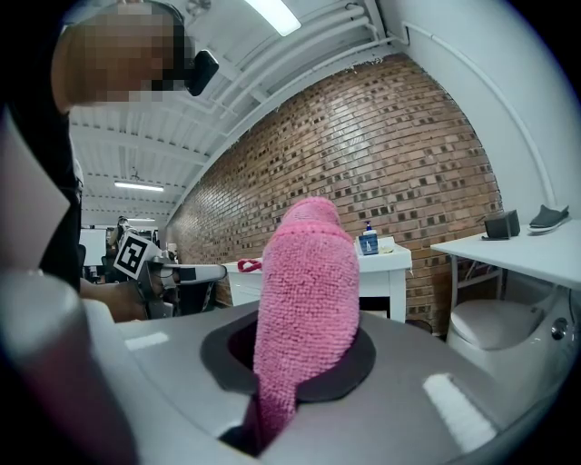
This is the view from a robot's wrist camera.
<question>Which is farther away in this picture, the cloth at x=305, y=299 or pixel x=200, y=208?</question>
<answer>pixel x=200, y=208</answer>
<question>Estimate how far from the lens pixel x=250, y=105 is.</question>
<answer>1.52 m</answer>
<question>Is the camera closer to pixel x=185, y=181 than to pixel x=257, y=198? Answer yes or no.</question>
<answer>no</answer>
<question>Determine the distance from the cloth at x=305, y=299 to pixel x=250, y=105.</question>
<answer>2.41 m</answer>
<question>How far does pixel x=203, y=193 lie from the point of view of this shot?</question>
<answer>2.38 m</answer>
<question>What's the depth of pixel x=230, y=187 in this frame?</question>
<answer>1.78 m</answer>
<question>Is pixel x=237, y=213 less than 3 m out from the lens? Answer yes or no.</question>
<answer>yes</answer>
